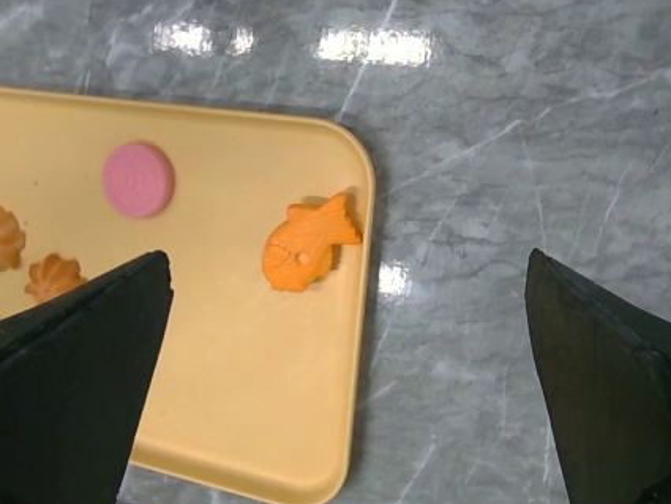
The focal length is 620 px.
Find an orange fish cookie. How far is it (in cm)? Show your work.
Pixel: (299, 255)
Edge pixels: (267, 278), (346, 206)
Span in the image = sqrt((346 - 267)^2 + (278 - 206)^2) = 107 px
Physical span ≈ 5.8 cm
Distance from the camera = focal length * physical span / span in the image = 620 * 5.8 / 107 = 33.6 cm
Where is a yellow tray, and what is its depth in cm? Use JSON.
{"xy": [250, 405], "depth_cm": 36.2}
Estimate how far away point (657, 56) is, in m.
0.285
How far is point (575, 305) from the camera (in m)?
0.113
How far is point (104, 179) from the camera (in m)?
0.366
